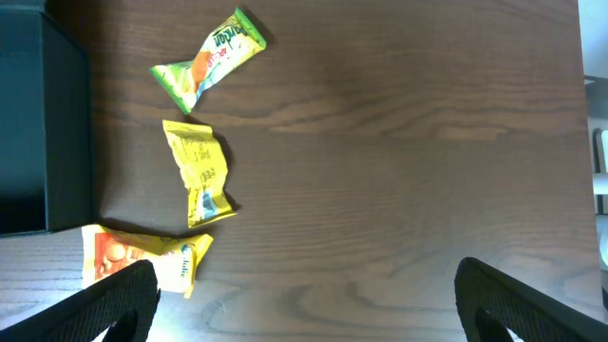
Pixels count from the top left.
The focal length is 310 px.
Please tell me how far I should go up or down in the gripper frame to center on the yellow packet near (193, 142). 3.5 cm down
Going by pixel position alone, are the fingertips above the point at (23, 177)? nope
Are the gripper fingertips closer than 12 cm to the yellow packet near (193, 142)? nope
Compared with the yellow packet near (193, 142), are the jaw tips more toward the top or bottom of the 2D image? bottom
